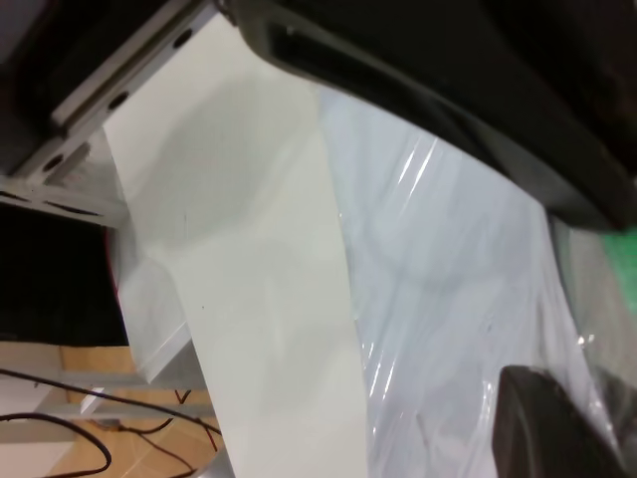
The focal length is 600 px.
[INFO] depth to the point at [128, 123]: 23.5in.
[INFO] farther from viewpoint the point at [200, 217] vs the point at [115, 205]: The point at [115, 205].
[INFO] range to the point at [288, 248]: 15.7in.
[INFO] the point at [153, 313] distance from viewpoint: 41.8in.
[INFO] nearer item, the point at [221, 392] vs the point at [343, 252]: The point at [343, 252].
